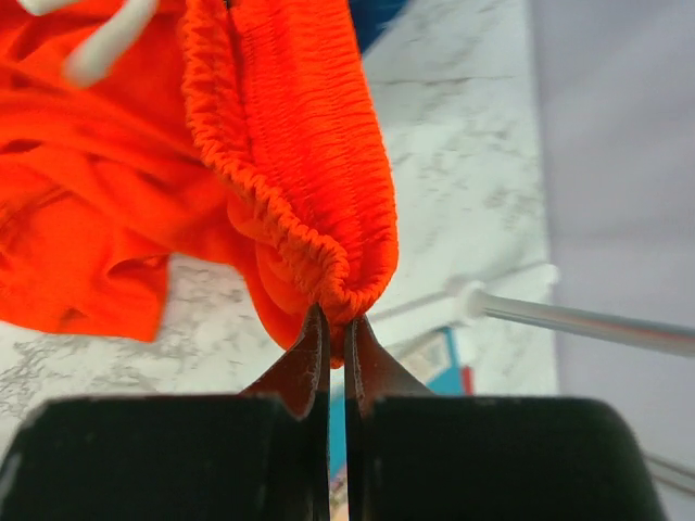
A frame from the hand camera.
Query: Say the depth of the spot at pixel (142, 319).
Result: ~29.7 cm
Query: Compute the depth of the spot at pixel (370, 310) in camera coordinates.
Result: ~43.1 cm
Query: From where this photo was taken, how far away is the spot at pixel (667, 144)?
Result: ~48.6 cm
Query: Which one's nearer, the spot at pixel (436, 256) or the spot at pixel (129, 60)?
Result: the spot at pixel (129, 60)
